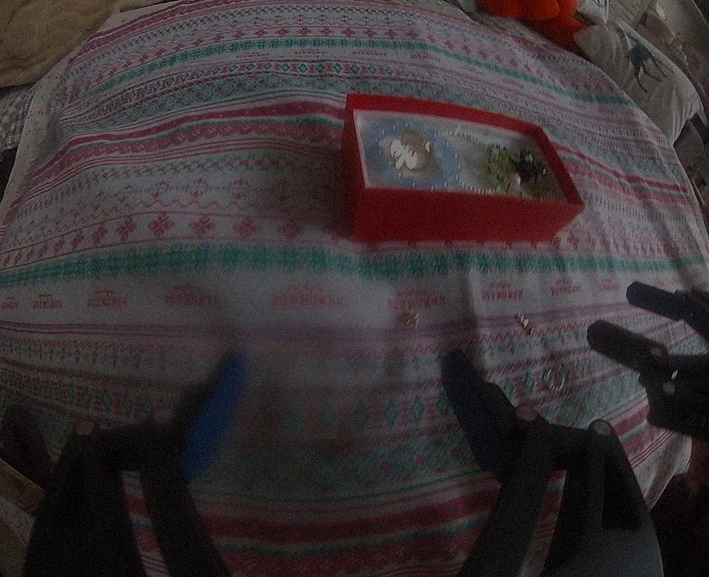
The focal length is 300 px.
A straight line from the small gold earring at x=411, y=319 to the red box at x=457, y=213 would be 7.2 cm long.
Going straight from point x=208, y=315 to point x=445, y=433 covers 15.7 cm.
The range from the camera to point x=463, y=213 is 17.7 cm.
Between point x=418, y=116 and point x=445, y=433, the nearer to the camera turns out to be point x=445, y=433.
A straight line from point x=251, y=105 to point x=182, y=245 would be 15.3 cm long.
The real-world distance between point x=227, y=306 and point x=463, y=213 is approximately 15.3 cm.
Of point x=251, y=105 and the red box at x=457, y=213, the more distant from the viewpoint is point x=251, y=105.
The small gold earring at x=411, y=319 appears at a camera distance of 18.4 cm.
